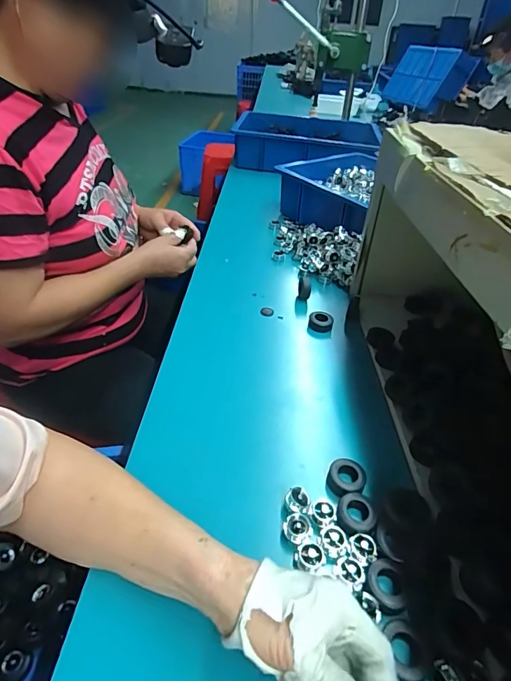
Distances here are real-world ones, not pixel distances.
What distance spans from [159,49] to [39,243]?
0.311 metres

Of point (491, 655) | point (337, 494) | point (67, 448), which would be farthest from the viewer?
point (337, 494)

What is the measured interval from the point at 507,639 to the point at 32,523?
0.379m

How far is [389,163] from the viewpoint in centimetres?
52.7

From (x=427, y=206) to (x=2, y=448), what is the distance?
0.443m

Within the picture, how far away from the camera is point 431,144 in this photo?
486 mm

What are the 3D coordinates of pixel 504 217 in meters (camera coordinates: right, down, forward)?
(0.184, -0.093, 0.302)

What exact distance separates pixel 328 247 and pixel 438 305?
224 millimetres

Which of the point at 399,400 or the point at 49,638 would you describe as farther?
the point at 49,638

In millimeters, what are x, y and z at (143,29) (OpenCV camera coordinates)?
(-155, -435, 553)

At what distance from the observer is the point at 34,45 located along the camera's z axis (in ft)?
1.658

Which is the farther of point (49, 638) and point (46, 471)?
point (49, 638)

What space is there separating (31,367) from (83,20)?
527 millimetres

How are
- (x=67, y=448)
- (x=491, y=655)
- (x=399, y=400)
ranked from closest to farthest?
(x=491, y=655)
(x=67, y=448)
(x=399, y=400)

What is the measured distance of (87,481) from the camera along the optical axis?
36.2cm

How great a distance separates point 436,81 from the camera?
1.823 m

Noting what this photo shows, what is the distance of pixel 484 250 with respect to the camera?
32.0cm

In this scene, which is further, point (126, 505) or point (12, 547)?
point (12, 547)

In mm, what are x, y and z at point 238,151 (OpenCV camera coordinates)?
(-51, -589, 1255)

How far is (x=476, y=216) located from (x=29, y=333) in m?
0.590

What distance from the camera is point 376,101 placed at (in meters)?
2.065

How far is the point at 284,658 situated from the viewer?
0.909ft

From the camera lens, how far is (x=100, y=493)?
1.161 feet
